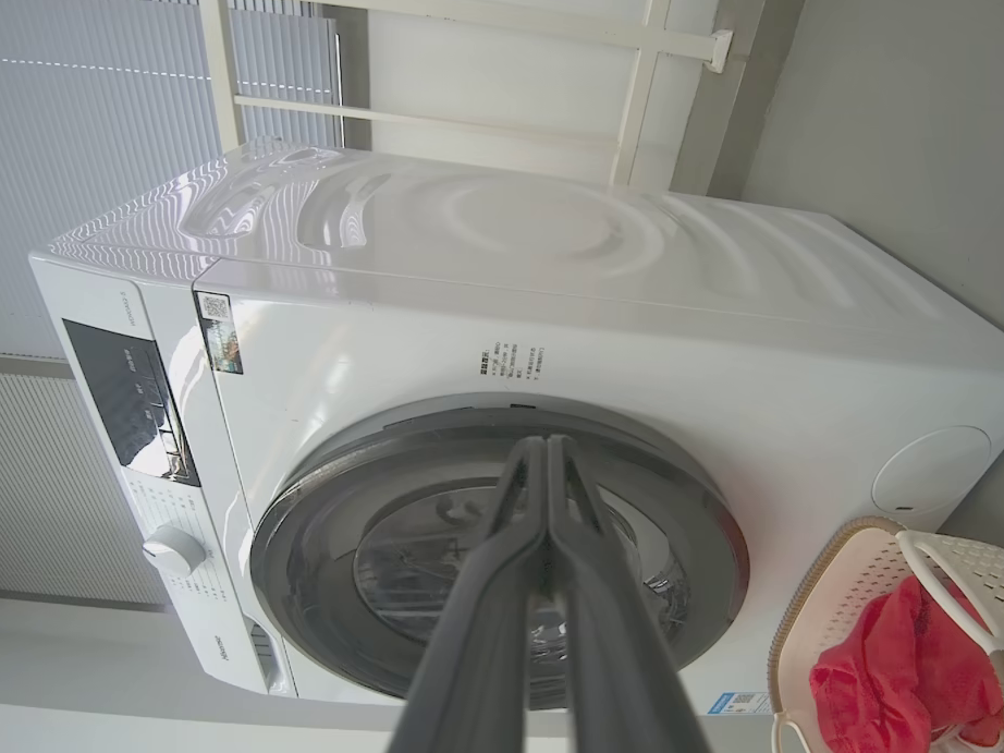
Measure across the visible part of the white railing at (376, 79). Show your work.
Actual span ~ 88.2 cm
Edge pixels: (210, 79), (651, 79)
Span in pixels = 651 - 210 = 441 px
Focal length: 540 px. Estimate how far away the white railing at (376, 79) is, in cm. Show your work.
Distance = focal length * actual span / span in pixels = 540 * 88.2 / 441 = 108.0 cm
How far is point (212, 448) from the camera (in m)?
0.456
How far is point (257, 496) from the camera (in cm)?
48.8
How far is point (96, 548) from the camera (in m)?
1.965
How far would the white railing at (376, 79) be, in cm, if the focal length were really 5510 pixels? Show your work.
Distance = focal length * actual span / span in pixels = 5510 * 88.2 / 441 = 1102.0 cm
